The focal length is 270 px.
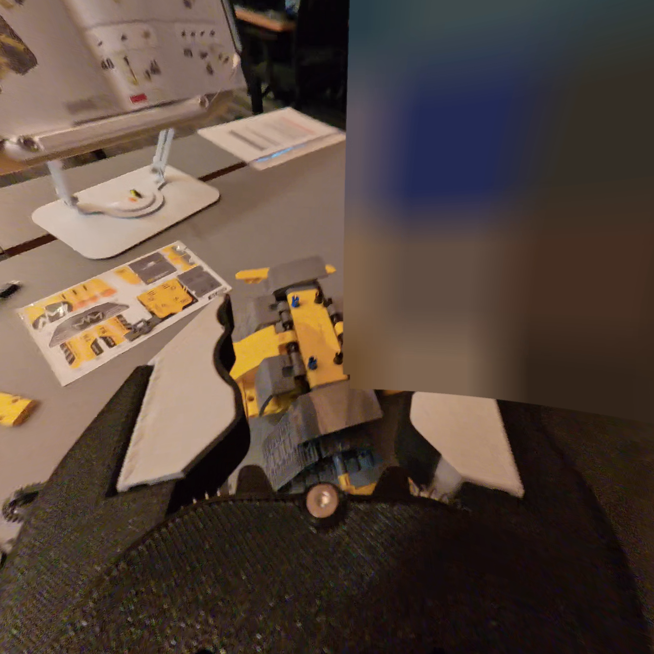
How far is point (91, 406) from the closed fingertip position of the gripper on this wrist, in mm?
255

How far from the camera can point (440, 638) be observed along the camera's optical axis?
0.124ft

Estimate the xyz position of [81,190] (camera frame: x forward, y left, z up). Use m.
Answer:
(0.444, 0.396, 0.221)

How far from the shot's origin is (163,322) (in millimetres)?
314

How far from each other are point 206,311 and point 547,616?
12.1cm

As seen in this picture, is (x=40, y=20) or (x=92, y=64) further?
(x=92, y=64)

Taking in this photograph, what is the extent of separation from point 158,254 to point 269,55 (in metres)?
2.077

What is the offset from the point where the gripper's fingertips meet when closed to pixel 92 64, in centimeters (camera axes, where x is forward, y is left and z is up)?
(11.4, 22.8, 24.1)

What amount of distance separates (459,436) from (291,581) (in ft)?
0.157

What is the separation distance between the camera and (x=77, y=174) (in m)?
0.467

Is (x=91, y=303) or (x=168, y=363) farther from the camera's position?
(x=91, y=303)

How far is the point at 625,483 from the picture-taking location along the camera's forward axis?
0.219 meters

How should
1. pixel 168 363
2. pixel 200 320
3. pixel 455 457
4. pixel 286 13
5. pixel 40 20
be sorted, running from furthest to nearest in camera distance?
pixel 286 13, pixel 40 20, pixel 200 320, pixel 168 363, pixel 455 457

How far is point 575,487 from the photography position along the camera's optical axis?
0.190 feet

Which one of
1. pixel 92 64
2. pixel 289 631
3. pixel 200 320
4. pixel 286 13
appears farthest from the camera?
pixel 286 13

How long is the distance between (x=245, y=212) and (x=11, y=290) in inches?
12.00

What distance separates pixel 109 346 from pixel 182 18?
1.221 feet

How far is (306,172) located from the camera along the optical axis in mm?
550

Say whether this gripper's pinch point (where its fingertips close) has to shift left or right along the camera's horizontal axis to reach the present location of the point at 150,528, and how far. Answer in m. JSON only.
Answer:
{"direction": "left", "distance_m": 0.033}

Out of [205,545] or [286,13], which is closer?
[205,545]

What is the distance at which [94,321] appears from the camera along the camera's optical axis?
307 mm

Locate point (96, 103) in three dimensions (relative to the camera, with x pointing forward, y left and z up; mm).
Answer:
(274, 230, 223)

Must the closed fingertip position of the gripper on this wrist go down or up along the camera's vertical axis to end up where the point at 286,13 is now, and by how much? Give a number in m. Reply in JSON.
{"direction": "up", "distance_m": 1.956}

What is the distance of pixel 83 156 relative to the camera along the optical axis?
150.1 centimetres

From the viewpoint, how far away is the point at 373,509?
51 mm

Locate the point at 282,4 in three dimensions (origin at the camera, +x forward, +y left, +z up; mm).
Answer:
(1762, 285, 2068)

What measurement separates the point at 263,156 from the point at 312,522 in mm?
662
